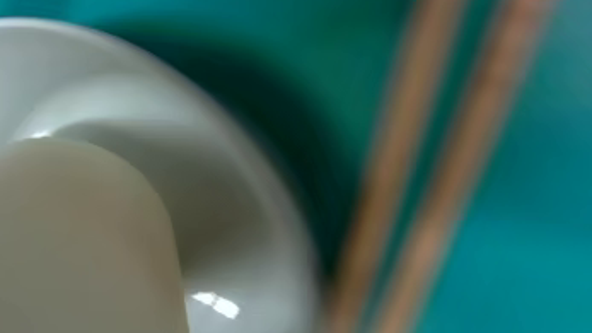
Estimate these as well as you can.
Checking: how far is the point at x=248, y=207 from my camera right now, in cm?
approx. 14 cm
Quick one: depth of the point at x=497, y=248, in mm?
approx. 128 mm
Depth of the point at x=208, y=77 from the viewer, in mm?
approx. 133 mm
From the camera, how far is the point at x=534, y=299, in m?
approx. 0.13 m
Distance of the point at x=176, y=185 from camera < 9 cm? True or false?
false
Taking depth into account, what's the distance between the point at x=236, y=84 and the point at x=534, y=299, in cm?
approx. 8 cm
